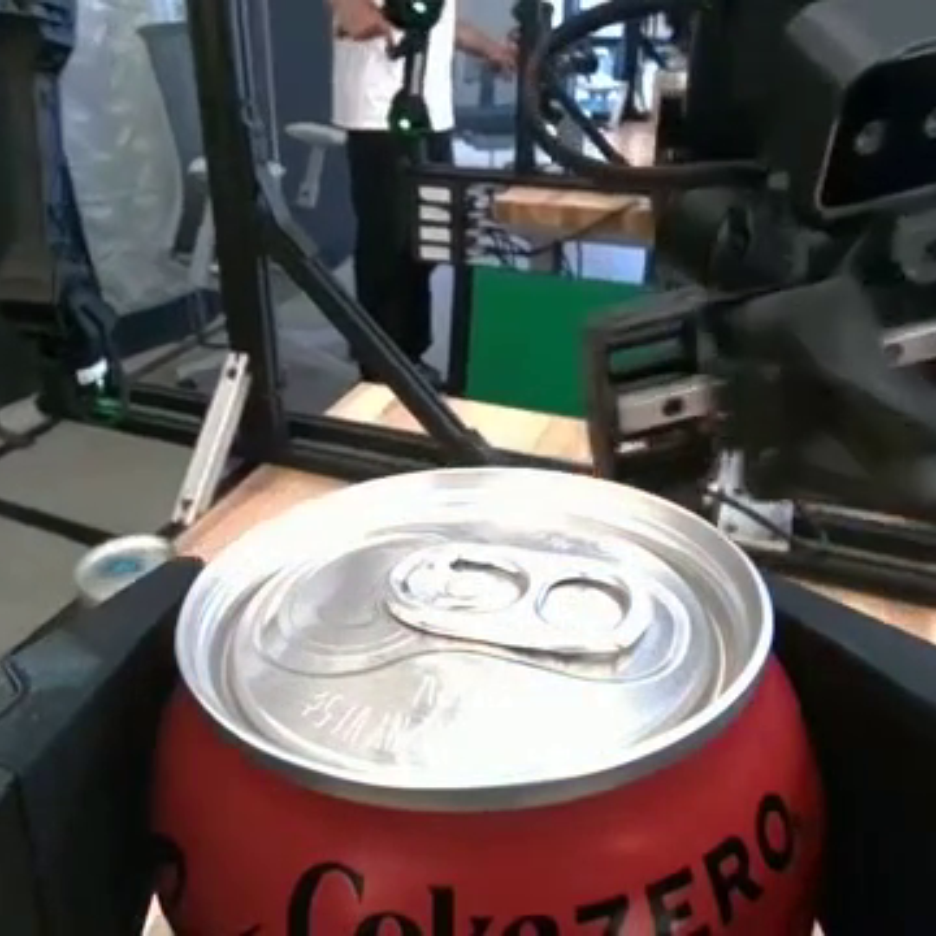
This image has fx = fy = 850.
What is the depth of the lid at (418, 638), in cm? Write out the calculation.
Actual size ≈ 5.5 cm
Endpoints: (178, 638), (768, 638)
Size in the image = 768 − 178 = 590 px
Distance from the camera = focal length × actual size / size in the image = 850 × 5.5 / 590 = 7.9 cm
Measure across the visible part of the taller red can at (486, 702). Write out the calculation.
Actual size ≈ 5.8 cm
Endpoints: (175, 702), (796, 702)
Size in the image = 796 − 175 = 621 px
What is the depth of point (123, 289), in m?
2.857
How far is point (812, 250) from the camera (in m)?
0.241
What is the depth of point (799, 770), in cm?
7.6
